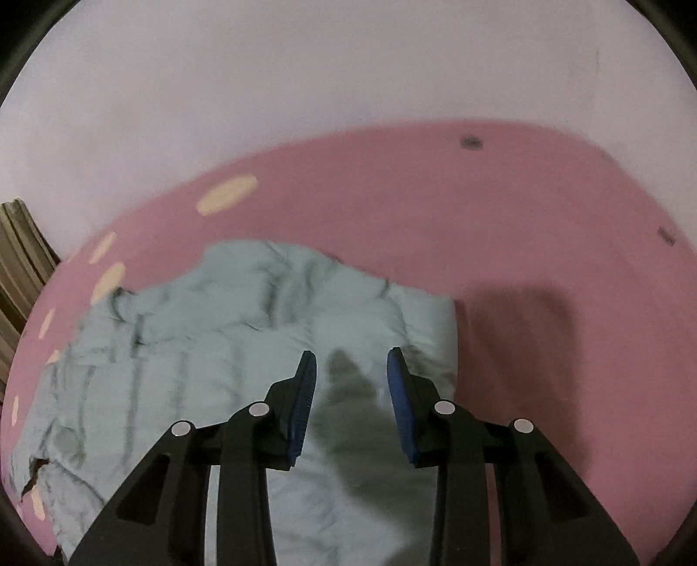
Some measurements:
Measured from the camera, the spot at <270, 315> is 19 cm away.
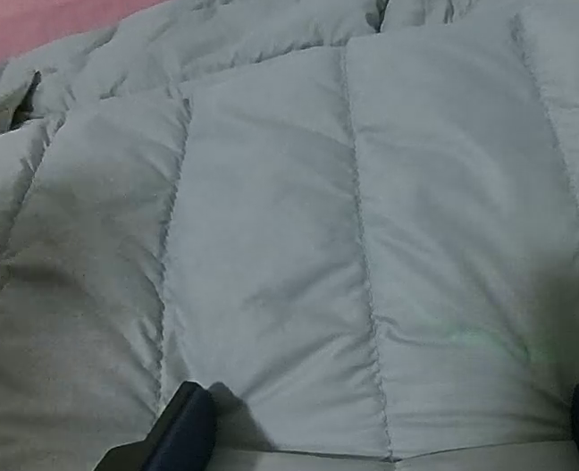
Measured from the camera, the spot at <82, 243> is 15 cm away.
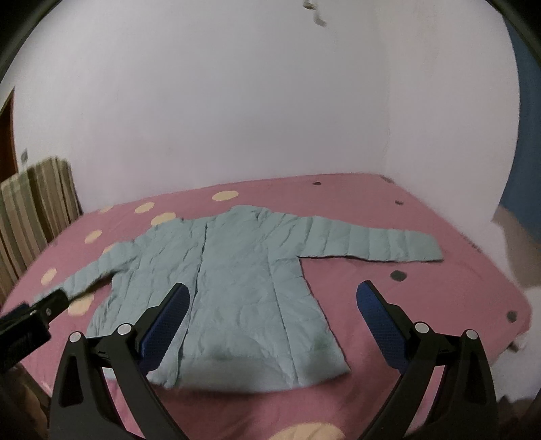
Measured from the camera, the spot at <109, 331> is 26 cm away.
